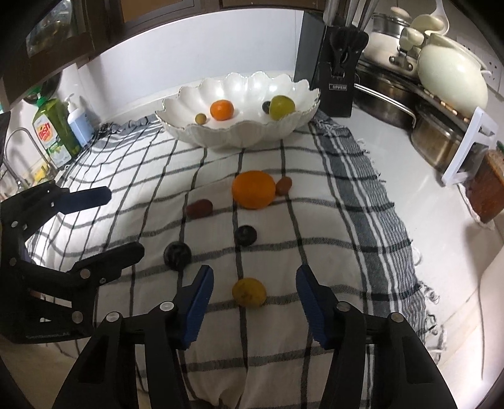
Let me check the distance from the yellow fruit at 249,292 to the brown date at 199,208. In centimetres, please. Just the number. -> 10.9
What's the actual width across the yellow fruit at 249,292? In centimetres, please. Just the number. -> 2.8
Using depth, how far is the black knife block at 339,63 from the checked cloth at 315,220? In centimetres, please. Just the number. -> 29.7
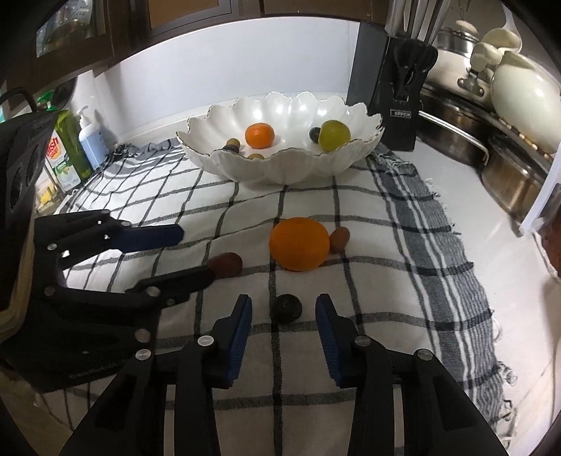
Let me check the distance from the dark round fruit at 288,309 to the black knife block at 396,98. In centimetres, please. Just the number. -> 33.8
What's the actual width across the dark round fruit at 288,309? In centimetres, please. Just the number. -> 2.2
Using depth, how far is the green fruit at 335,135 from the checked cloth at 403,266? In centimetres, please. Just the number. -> 19.0
